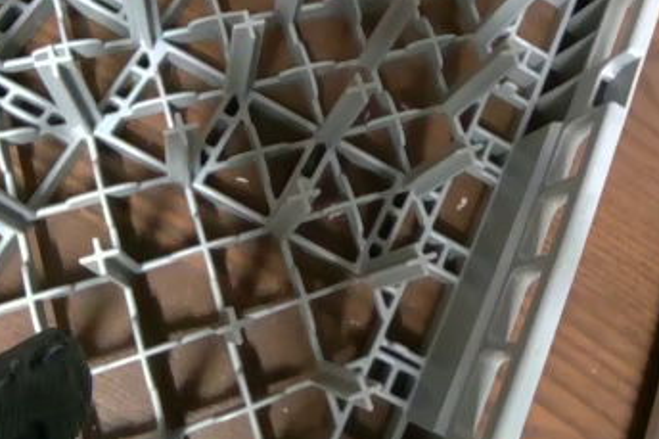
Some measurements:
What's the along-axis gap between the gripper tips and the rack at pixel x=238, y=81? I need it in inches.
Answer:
8.5 in from the fingertips.
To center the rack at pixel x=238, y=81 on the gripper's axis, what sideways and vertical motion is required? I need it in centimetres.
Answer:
It's 6.7 cm left and 3.7 cm down in the gripper's frame.
